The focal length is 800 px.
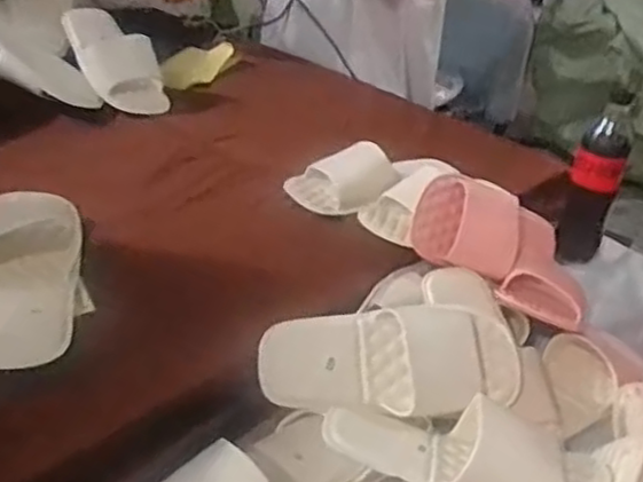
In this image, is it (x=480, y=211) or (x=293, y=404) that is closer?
(x=293, y=404)

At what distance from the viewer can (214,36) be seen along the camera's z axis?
53.71 inches

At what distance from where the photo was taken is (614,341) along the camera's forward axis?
919 mm

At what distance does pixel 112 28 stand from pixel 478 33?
1008 millimetres

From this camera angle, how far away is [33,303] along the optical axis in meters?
0.699

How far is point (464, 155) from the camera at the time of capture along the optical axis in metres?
1.186

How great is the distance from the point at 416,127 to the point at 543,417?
54.3cm

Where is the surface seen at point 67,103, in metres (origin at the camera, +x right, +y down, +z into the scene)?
(-0.347, -0.187, 1.094)

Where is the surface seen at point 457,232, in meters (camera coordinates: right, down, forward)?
(0.146, -0.009, 0.861)

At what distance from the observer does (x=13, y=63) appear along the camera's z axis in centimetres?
105.3

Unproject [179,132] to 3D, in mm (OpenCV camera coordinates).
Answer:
(-195, -149, 1102)

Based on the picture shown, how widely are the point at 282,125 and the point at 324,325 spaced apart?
47.6 cm

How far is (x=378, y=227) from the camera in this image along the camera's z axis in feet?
2.929

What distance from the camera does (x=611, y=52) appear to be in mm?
2656

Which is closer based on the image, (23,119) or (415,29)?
(23,119)

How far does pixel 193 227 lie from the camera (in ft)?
3.044

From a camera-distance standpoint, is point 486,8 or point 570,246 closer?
point 570,246

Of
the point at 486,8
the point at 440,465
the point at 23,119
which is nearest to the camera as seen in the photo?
the point at 440,465

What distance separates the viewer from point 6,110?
3.415 ft

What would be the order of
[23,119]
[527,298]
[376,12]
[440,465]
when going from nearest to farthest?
[440,465] < [527,298] < [23,119] < [376,12]

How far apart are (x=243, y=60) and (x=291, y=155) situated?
310 mm

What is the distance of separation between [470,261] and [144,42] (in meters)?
0.594

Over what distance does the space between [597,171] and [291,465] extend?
1.977ft
